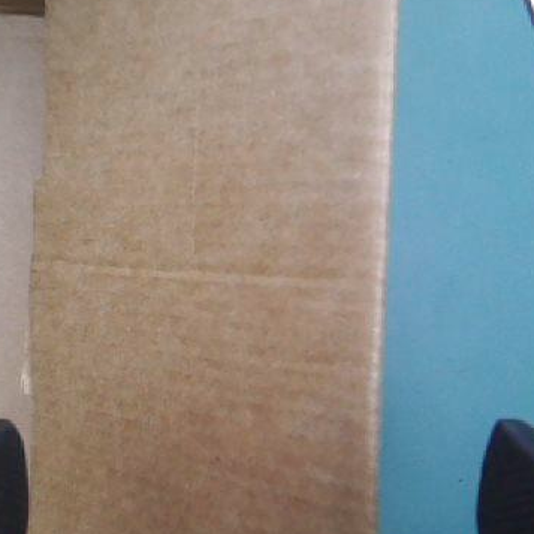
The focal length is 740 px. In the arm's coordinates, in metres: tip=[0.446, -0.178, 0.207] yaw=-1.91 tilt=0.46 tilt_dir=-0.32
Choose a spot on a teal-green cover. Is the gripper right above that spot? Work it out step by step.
Teal-green cover: at (515, 316)
Going straight down, the gripper lands at: (248, 406)
Offset right in the picture ≈ 0.092 m
Offset up in the picture ≈ 0.033 m
Picture right, in the arm's axes = (cos(yaw), sin(yaw)) = (cos(-1.91), sin(-1.91)) = (-0.333, -0.943)
Picture up, in the arm's axes = (-sin(yaw), cos(yaw)) = (0.943, -0.333)
Move = offset right · picture right + offset up · picture up = 0.092 · (-0.333, -0.943) + 0.033 · (0.943, -0.333) = (0.000, -0.098) m
New position = tip + move = (0.446, -0.178) + (0.000, -0.098) = (0.446, -0.276) m
Distance to move = √(0.000² + (-0.098)²) = 0.098 m
Lined up (within 0.02 m)? 0.098 ≥ 0.02, so no
